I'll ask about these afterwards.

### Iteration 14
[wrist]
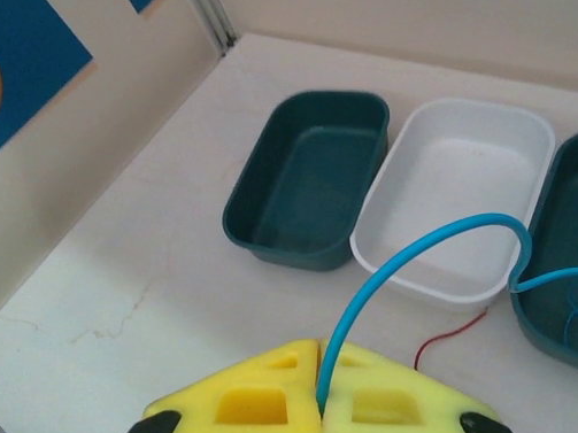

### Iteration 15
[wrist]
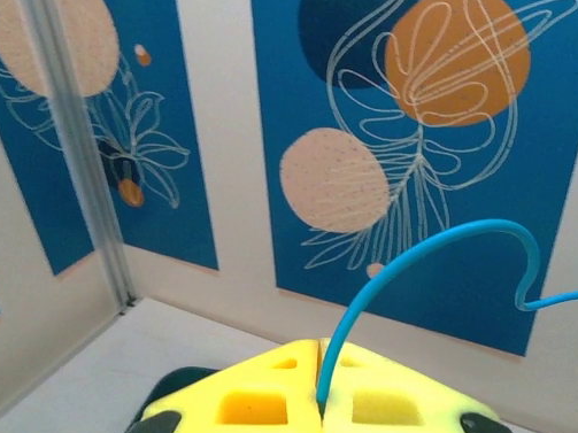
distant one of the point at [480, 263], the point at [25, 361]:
the point at [25, 361]
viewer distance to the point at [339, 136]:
62 cm
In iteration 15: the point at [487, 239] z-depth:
58 cm
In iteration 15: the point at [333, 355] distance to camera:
8 cm
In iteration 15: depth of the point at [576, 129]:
47 cm
